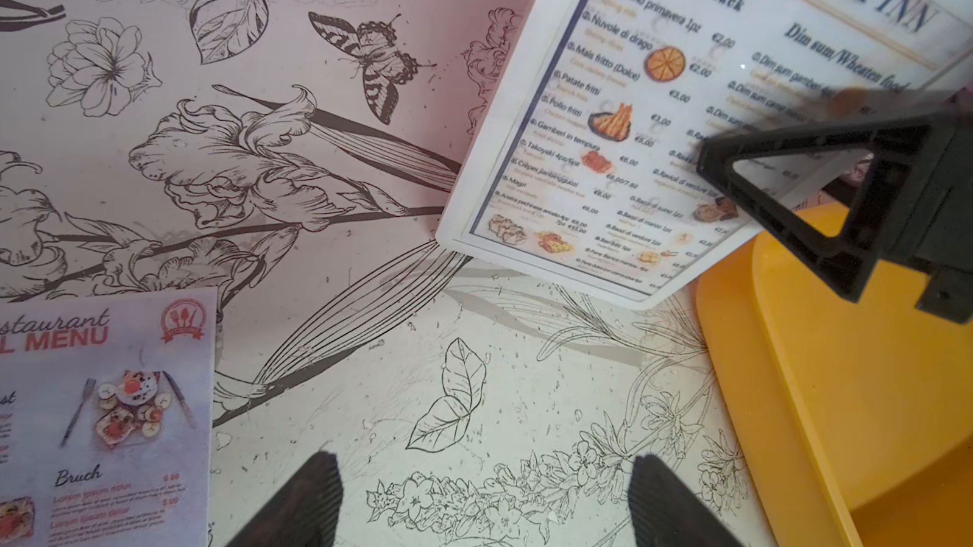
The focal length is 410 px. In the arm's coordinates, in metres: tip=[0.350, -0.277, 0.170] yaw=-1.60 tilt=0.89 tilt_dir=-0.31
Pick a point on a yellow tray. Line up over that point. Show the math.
Yellow tray: at (872, 423)
Where the gripper would land: (402, 441)
Gap right in the image ≈ 0.388 m
Gap up in the image ≈ 0.005 m
Image right, in the arm's axes = (cos(yaw), sin(yaw)) = (cos(-1.60), sin(-1.60)) = (-0.029, -1.000)
Image up, in the arm's axes = (-sin(yaw), cos(yaw)) = (1.000, -0.029)
Move = gap right · image right + gap up · image up = 0.388 · (-0.029, -1.000) + 0.005 · (1.000, -0.029) = (-0.006, -0.388) m
Goal = tip + move = (0.350, -0.277) + (-0.006, -0.388) = (0.344, -0.665) m
Distance to move = √((-0.006)² + (-0.388)²) = 0.388 m
Lined up before the move (within 0.02 m)? 0.388 ≥ 0.02, so no
